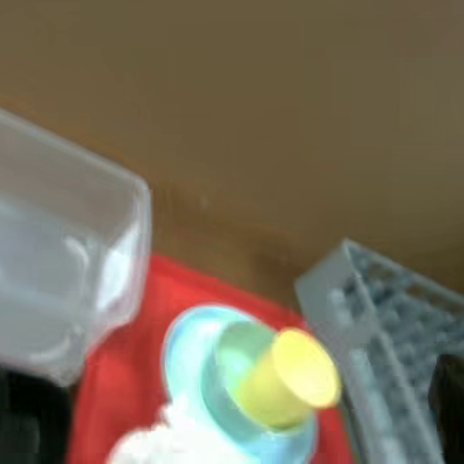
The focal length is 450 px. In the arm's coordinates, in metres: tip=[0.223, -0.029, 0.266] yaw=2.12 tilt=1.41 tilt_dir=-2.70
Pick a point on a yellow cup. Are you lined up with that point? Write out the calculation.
Yellow cup: at (293, 374)
Going straight down, the gripper lands: below the picture
Error right in the picture ≈ 0.203 m
Error up in the picture ≈ 0.178 m
Picture right, in the arm's axes = (cos(yaw), sin(yaw)) = (cos(2.12), sin(2.12)) = (-0.522, 0.853)
Picture up, in the arm's axes = (-sin(yaw), cos(yaw)) = (-0.853, -0.522)
Move = error right × picture right + error up × picture up = 0.203 × (-0.522, 0.853) + 0.178 × (-0.853, -0.522) = (-0.258, 0.080) m
Goal = tip + move = (0.223, -0.029) + (-0.258, 0.080) = (-0.035, 0.051) m
Length of the move = √((-0.258)² + 0.080²) = 0.270 m
Lined up (within 0.02 m)? 0.270 ≥ 0.02, so no
